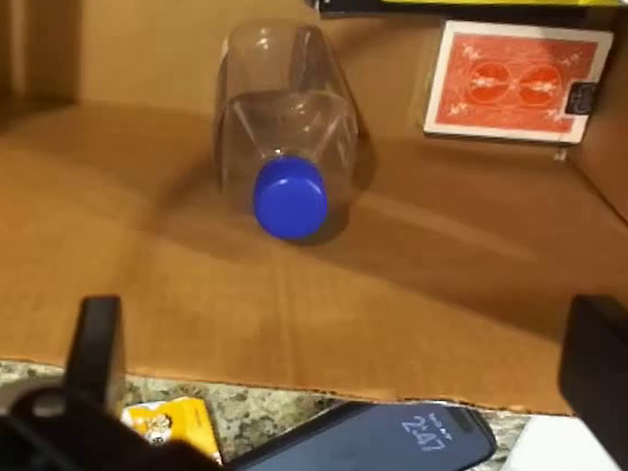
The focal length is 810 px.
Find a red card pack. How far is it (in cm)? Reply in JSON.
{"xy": [519, 72], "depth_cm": 44.6}
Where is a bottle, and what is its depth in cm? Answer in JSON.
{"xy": [287, 119], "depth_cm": 35.9}
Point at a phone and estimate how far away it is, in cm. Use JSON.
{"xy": [366, 452], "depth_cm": 46.6}
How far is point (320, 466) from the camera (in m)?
0.473
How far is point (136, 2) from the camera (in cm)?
45.2
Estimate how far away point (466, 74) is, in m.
0.447
